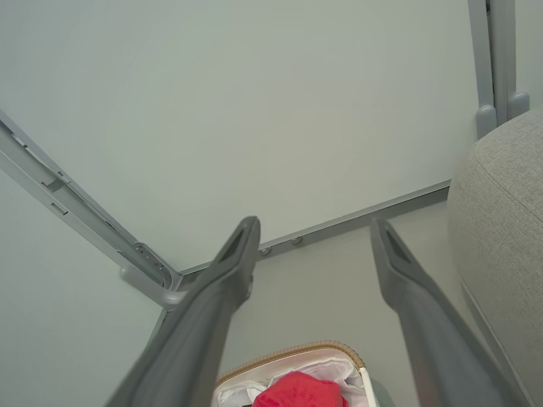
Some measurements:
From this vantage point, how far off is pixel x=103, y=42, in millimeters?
Roughly 537 mm.

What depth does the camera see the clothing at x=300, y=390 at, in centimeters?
The clothing at x=300, y=390 sits about 40.3 cm away.

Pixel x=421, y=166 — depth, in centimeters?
Around 62.2 cm.

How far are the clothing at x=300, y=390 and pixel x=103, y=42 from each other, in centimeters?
Somewhere around 68.6 cm.

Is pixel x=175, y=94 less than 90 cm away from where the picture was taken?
yes

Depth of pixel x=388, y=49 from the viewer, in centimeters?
Estimated at 49.2 cm.

